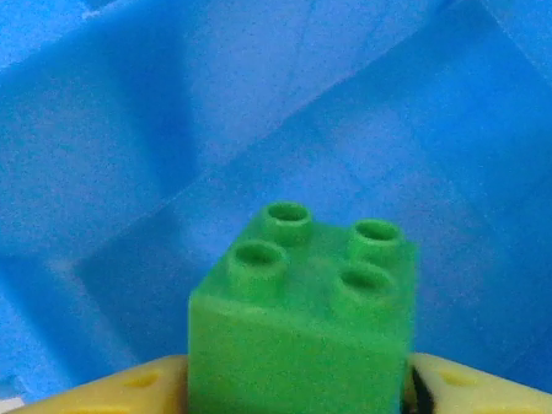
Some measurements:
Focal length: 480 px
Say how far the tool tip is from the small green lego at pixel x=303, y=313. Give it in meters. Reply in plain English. The small green lego at pixel x=303, y=313 sits 0.027 m from the gripper's fingertips.
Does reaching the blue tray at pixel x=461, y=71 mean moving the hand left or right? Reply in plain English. In this image, the blue tray at pixel x=461, y=71 sits on the gripper's right.
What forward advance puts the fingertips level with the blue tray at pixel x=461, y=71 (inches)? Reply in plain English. Along the tool axis, the blue tray at pixel x=461, y=71 sits beyond the tool tip by 5.6 in.
